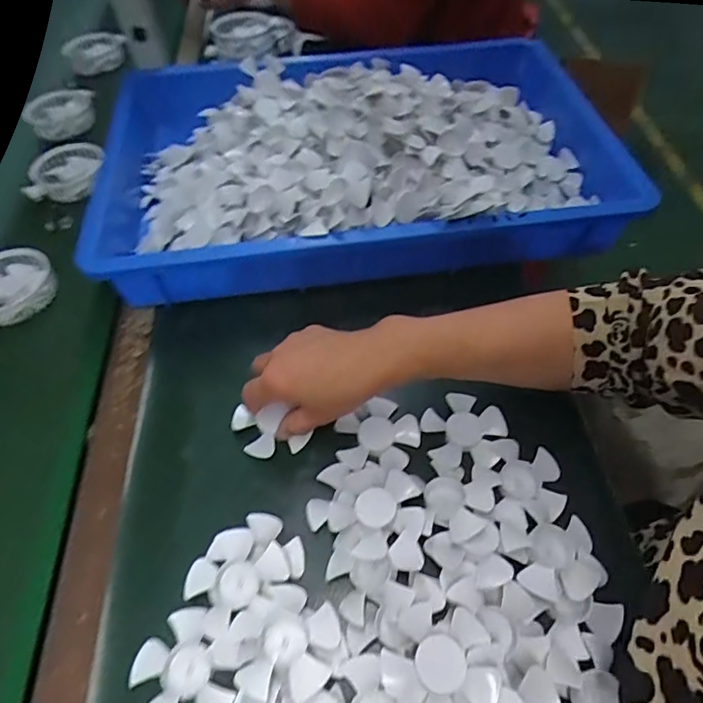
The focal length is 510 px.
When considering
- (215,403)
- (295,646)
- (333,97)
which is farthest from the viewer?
(333,97)

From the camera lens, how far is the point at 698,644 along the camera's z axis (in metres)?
0.247

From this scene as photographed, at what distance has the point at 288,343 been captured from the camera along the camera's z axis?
40.1 centimetres

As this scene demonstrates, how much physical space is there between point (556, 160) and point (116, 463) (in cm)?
57.0

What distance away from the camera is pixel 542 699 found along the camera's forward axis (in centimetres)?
31.3

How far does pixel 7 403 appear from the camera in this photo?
0.502m

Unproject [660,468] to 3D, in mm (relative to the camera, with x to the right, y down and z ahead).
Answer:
(550, 208, 900)

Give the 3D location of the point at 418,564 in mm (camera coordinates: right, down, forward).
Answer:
(48, 151, 358)

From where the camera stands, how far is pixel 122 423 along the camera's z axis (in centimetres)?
45.9

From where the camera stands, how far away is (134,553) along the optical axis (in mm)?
388

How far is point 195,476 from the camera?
424 millimetres

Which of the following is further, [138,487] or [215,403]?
[215,403]

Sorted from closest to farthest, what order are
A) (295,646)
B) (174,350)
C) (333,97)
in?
(295,646) < (174,350) < (333,97)

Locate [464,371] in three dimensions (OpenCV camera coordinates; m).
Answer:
(0.088, 0.015, 0.396)

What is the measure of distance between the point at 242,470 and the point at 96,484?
12.6cm

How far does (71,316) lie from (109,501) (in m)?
0.228

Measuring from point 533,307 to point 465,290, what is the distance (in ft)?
0.557

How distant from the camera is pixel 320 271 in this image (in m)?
0.514

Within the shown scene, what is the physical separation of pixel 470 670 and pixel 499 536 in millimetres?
93

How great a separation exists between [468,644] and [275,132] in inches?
20.09

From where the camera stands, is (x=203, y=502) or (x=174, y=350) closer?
(x=203, y=502)

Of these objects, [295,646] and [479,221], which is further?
[479,221]

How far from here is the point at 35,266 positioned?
55.4cm
